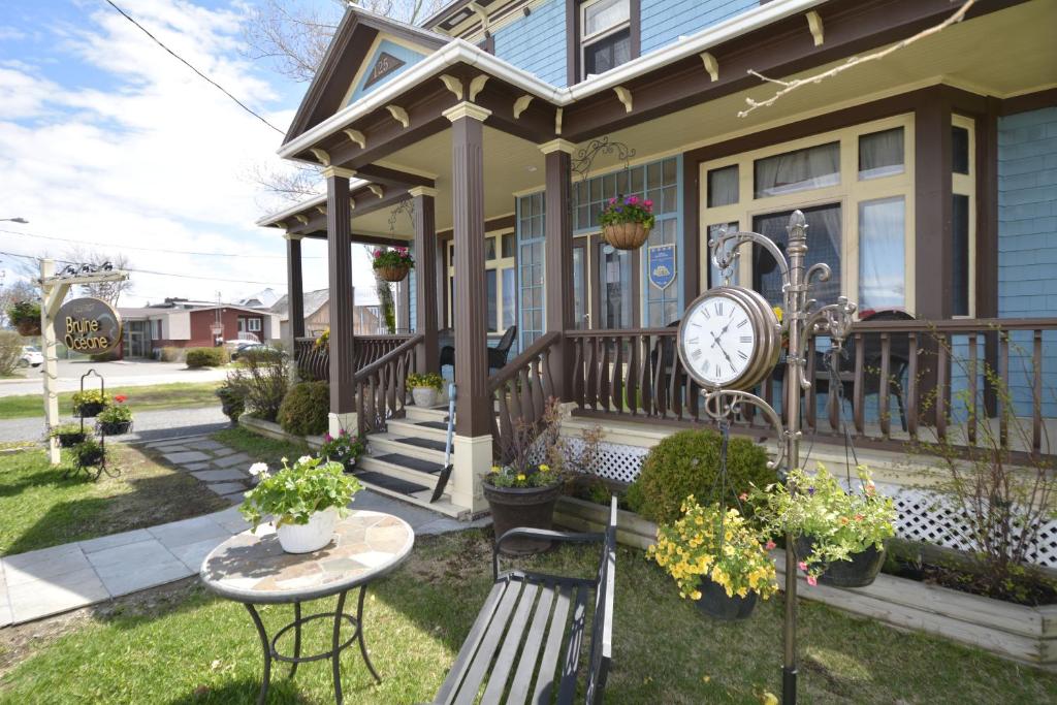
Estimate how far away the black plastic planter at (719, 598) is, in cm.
216.0
